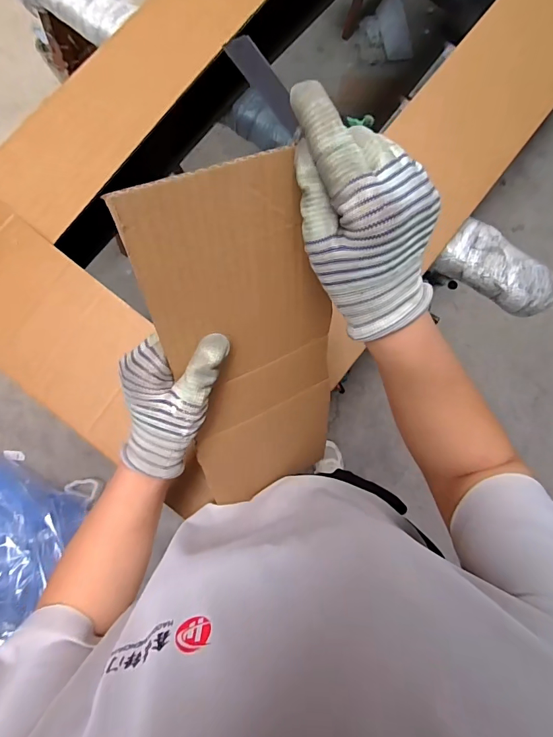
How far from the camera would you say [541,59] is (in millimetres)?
604

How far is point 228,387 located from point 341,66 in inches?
75.32

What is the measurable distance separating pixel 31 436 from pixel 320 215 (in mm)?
1485

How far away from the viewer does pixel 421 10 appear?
170.0 cm

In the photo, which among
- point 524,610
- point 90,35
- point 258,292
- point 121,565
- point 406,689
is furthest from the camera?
point 90,35

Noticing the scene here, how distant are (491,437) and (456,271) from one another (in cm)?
40.5

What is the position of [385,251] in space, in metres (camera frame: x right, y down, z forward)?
(0.059, -0.063, 0.217)

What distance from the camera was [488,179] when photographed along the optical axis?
58.0cm

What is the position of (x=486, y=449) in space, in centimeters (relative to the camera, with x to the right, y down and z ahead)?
(16.6, 6.4, 31.7)

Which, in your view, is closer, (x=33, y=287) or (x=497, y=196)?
(x=33, y=287)

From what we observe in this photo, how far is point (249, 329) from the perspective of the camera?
1.019ft

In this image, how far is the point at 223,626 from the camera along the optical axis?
0.816ft

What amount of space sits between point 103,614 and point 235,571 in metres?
0.135

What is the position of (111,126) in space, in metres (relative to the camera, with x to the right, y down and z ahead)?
(-0.232, -0.341, 0.567)

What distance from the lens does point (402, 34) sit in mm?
1621

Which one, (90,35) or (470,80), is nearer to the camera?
(470,80)

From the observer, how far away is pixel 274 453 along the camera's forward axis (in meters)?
0.466

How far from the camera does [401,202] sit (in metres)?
0.204

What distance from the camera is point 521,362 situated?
149.6cm

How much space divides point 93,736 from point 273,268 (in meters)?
0.289

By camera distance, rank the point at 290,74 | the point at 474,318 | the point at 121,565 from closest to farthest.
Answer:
1. the point at 121,565
2. the point at 474,318
3. the point at 290,74

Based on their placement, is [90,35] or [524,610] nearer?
[524,610]

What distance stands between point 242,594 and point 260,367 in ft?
0.564
